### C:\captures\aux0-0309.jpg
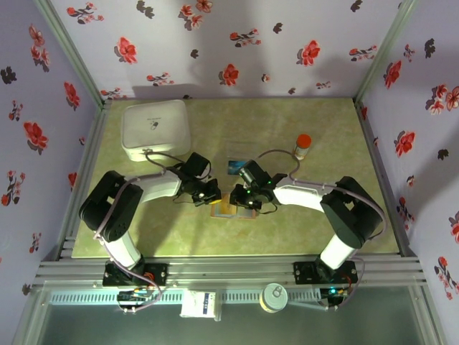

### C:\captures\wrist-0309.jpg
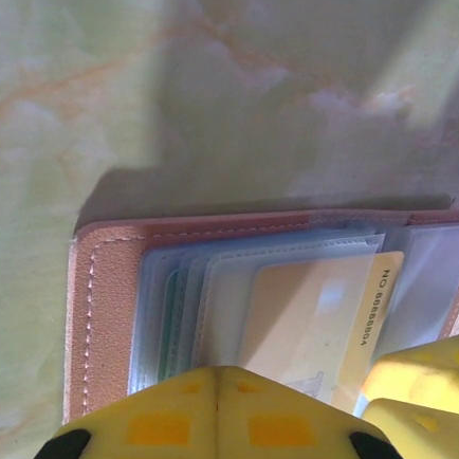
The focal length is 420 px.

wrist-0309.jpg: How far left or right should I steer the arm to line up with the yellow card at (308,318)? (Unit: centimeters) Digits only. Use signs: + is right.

2.3

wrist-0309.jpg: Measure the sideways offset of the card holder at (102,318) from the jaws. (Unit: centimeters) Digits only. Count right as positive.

-2.3

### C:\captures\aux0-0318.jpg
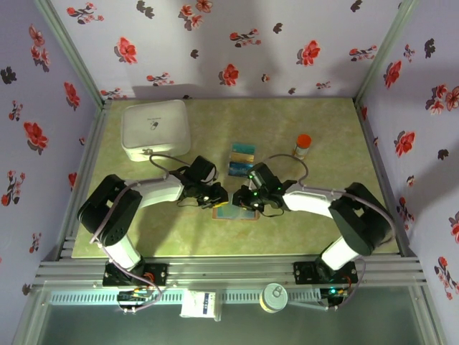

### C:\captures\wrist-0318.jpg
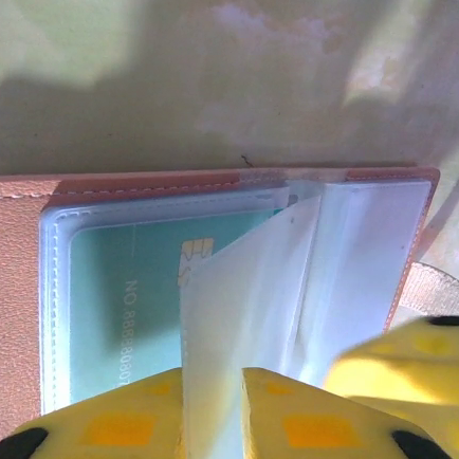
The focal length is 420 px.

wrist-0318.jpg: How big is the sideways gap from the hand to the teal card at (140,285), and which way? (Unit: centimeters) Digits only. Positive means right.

-1.6

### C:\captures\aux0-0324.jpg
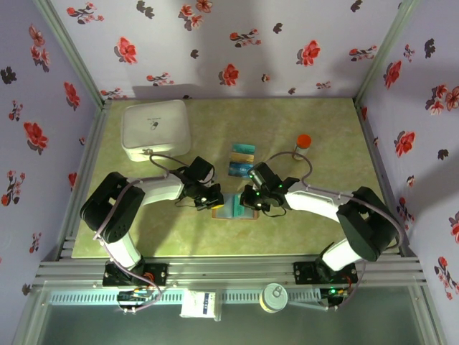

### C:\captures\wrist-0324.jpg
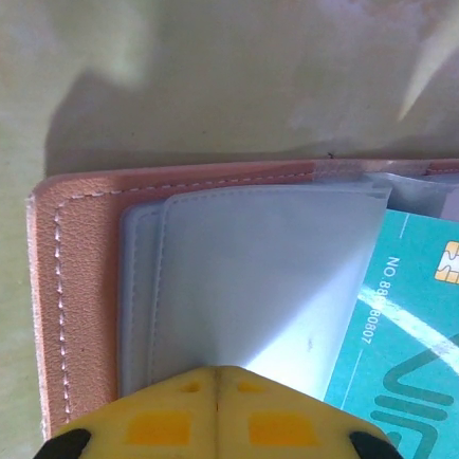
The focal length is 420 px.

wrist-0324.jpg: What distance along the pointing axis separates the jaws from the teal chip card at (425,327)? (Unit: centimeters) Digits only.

1.7

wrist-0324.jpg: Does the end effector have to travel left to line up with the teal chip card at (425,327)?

No

